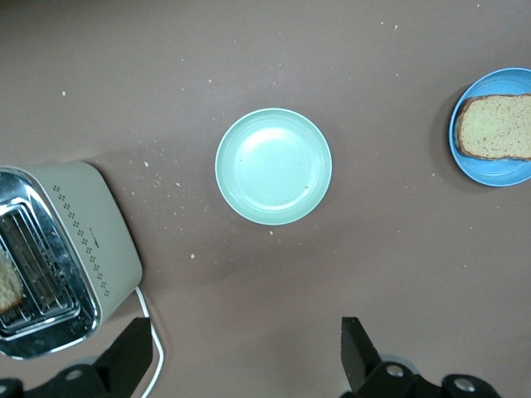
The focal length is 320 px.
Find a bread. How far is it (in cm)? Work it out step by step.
Position in the image: (493, 124)
Endpoints: (492, 95), (492, 158)
Apparent span = 158 - 95 = 63 px
True span ≈ 10.5 cm
Depth = focal length * true span / apparent span = 320 * 10.5 / 63 = 53.3 cm
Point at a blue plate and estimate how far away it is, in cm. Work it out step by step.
Position in the image: (274, 157)
Endpoints: (273, 109), (273, 225)
Apparent span = 225 - 109 = 116 px
True span ≈ 19.8 cm
Depth = focal length * true span / apparent span = 320 * 19.8 / 116 = 54.6 cm
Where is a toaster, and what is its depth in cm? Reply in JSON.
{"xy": [65, 238], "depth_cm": 40.1}
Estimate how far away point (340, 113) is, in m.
0.55
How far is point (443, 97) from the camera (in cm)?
55.2
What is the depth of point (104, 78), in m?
0.53
